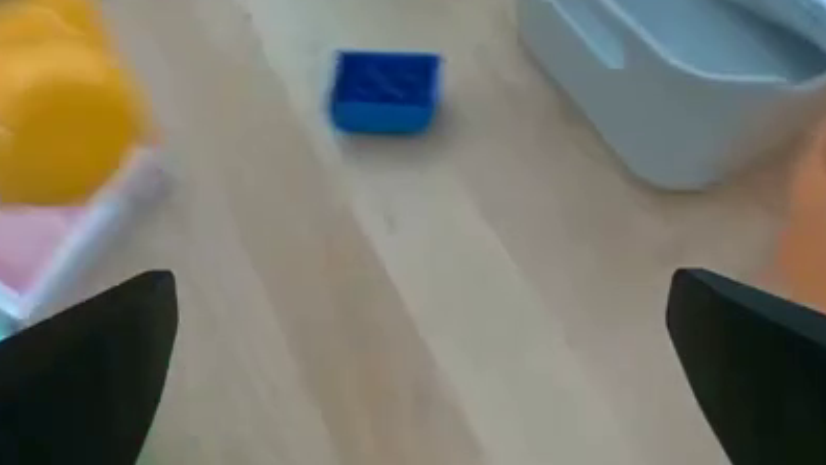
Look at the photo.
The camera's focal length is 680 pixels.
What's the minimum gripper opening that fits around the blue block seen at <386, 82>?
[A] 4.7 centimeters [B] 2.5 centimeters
[A] 4.7 centimeters

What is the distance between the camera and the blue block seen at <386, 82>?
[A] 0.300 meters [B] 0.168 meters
[A] 0.300 meters

